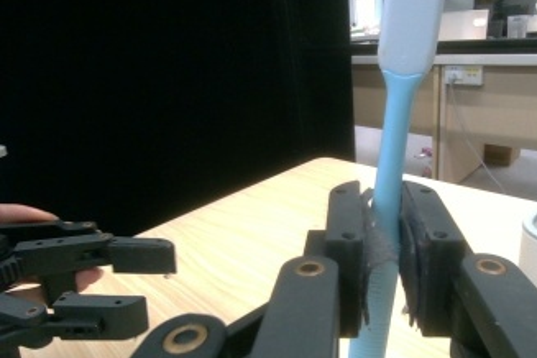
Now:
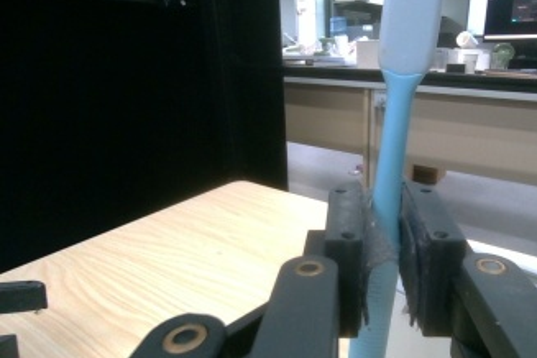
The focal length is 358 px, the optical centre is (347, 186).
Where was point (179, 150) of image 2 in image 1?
[253, 135]
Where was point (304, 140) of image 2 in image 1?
[370, 123]
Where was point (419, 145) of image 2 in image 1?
[495, 122]
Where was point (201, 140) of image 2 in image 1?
[272, 125]
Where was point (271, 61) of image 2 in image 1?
[338, 43]
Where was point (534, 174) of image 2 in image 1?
out of view
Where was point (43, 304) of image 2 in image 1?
[172, 267]
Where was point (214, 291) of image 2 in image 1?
hidden
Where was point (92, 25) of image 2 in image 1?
[175, 17]
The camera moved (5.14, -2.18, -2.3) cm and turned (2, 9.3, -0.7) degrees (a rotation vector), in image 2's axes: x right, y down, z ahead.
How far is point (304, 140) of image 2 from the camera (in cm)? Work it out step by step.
In image 1: (370, 123)
Lens distortion: small
Without the rotation = (370, 123) rotated by (-2, -9.3, 0.7) degrees = (312, 136)
Shift in x = 312 - 304 = 8 px, too small to triangulate
Depth by eye ≈ 201.1 cm
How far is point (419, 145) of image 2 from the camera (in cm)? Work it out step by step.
In image 1: (495, 122)
Lens distortion: small
Without the rotation = (495, 122) rotated by (-2, -9.3, 0.7) degrees = (431, 139)
Shift in x = 431 - 419 = 12 px
Pixels from centre = 431 - 347 = 84 px
Depth = (focal length · move right - pixels from centre · move ahead) / shift = (358 · 5.14 - 84 · (-2.3)) / 12 = (1840.12 - (-193.2)) / 12 = 2033.32 / 12 = 169.4 cm
